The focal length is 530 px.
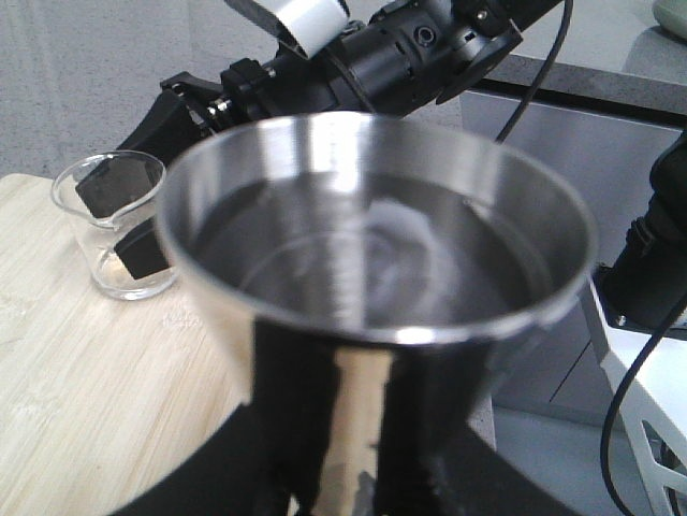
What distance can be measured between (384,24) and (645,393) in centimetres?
33.1

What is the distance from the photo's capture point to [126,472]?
208 millimetres

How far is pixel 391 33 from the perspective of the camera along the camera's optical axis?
0.954 feet

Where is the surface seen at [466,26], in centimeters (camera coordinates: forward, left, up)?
(30.0, -6.9, 11.8)

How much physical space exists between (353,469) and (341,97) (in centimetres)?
22.8

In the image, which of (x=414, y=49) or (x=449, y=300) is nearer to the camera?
(x=449, y=300)

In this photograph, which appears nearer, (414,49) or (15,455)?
(15,455)

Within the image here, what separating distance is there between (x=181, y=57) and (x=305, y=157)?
1.672 ft

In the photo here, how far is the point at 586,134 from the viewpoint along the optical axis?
2.463ft

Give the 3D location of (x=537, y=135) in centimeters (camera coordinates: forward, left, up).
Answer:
(76.9, -27.9, 14.5)

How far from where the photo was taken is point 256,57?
0.588m

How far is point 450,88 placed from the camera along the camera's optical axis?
1.040 ft

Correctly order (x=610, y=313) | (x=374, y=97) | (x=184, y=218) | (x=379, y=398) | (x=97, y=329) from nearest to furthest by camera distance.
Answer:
(x=379, y=398), (x=184, y=218), (x=97, y=329), (x=374, y=97), (x=610, y=313)

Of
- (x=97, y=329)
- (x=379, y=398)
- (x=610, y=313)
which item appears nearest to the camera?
(x=379, y=398)

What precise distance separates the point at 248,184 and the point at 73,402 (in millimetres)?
177

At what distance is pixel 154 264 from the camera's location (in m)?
0.250

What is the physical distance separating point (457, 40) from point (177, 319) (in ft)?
0.704

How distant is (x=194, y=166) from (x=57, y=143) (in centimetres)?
37.5

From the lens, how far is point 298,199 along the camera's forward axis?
11.1 cm

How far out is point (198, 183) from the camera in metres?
0.090

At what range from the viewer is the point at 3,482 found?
7.85 inches

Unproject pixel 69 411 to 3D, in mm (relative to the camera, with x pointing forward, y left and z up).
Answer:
(224, 115, -73)

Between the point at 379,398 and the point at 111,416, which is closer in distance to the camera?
the point at 379,398
